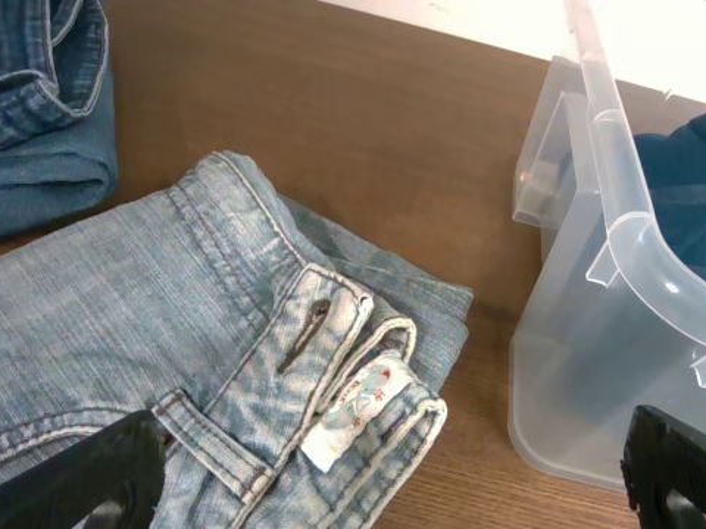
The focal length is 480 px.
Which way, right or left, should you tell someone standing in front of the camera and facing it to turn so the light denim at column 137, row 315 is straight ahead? right
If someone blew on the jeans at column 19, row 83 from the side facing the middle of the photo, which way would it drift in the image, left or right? left
